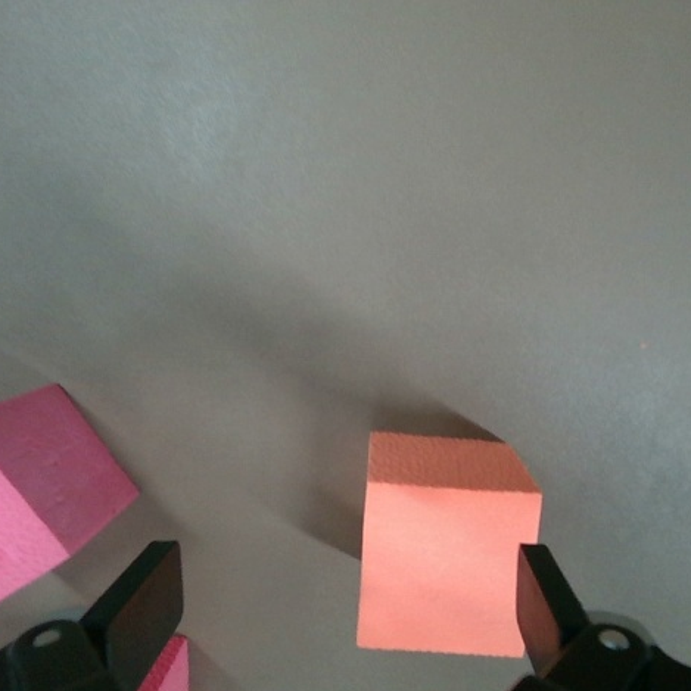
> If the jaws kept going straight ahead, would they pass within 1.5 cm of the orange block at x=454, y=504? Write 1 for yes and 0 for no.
0
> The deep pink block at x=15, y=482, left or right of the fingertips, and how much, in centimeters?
That's 11.5 cm left.
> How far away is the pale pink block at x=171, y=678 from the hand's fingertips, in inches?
Roughly 5.4 in.
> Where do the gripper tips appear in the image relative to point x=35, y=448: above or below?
The gripper tips appear below point x=35, y=448 in the image.
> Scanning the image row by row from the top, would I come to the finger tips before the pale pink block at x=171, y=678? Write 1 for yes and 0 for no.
1.
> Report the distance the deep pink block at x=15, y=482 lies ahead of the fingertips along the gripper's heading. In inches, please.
The deep pink block at x=15, y=482 is 1.2 in ahead.
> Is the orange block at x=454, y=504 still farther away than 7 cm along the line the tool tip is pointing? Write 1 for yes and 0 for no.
0
